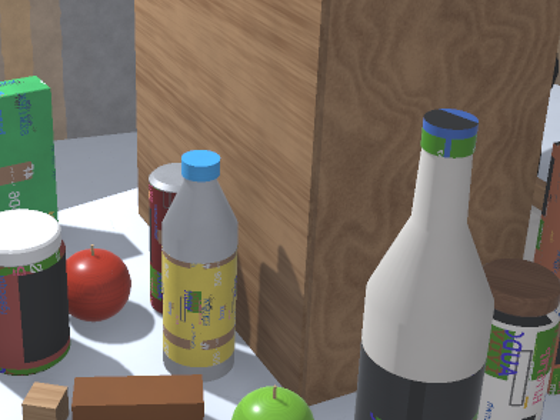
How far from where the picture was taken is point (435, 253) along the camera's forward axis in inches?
22.88

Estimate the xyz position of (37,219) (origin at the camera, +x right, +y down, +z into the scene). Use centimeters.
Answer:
(-19.7, 0.8, 81.2)

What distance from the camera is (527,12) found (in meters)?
0.741

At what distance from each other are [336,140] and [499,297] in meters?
0.154

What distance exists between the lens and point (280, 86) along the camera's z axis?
2.397 ft

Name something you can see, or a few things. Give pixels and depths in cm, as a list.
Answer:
- jar (20, 292): 78.1 cm
- block (137, 409): 74.8 cm
- bottle (422, 366): 59.7 cm

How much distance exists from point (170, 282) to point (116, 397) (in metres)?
0.100

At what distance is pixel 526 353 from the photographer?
2.342 feet

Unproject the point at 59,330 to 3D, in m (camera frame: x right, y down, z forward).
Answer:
(-0.181, 0.099, 0.822)

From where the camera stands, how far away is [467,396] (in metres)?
0.617

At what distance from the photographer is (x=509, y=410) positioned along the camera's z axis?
737mm

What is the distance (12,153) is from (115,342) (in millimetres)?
218

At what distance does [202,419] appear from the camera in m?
0.759

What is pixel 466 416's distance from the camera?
24.60 inches
